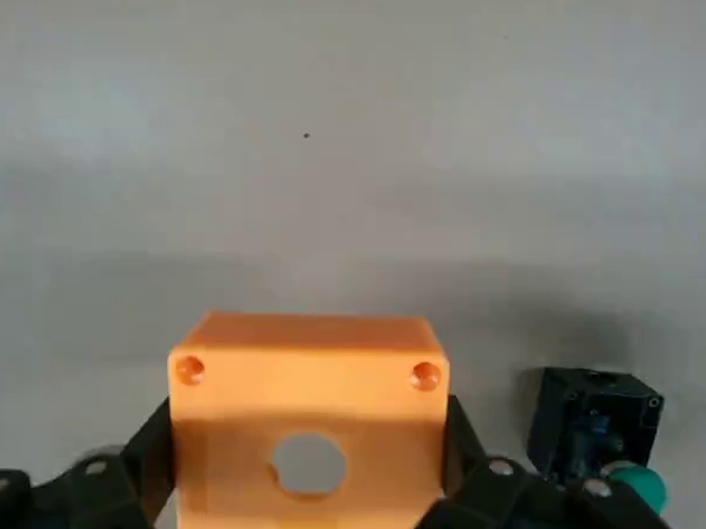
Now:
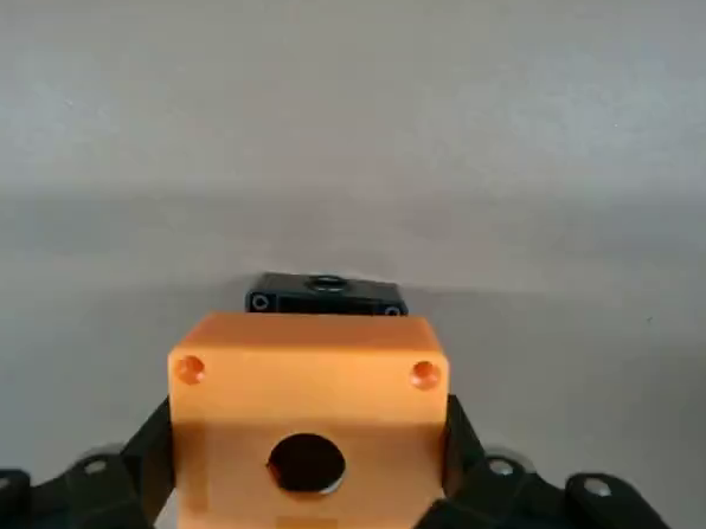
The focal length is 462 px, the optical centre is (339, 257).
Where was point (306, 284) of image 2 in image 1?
[584, 380]
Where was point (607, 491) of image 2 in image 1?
on the gripper
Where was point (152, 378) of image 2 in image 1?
hidden
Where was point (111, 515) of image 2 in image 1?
on the gripper
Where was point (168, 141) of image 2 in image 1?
[494, 284]
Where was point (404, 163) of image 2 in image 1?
[644, 300]
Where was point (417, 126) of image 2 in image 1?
[656, 277]
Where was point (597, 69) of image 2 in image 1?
out of view
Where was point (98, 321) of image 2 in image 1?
hidden
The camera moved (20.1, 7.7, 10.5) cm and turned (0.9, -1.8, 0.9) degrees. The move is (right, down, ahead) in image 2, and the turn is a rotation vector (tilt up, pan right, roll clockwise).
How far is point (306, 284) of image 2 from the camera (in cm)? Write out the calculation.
Match in image 1: (584, 380)
Lens distortion: small
With the camera's turn undone = (584, 380) rotated by (-0.9, 1.8, -0.9) degrees = (606, 386)
Disparity in x = 606 - 306 = 300 px
Pixels from centre = 606 - 339 = 267 px
Depth = (focal length * move right - pixels from centre * move ahead) / disparity = (462 * 20.1 - 267 * 10.5) / 300 = (9286.2 - 2803.5) / 300 = 6482.7 / 300 = 21.6 cm
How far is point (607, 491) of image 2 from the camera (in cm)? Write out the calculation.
Match in image 1: it moves with the camera, so can't triangulate
Depth ≈ 9.0 cm
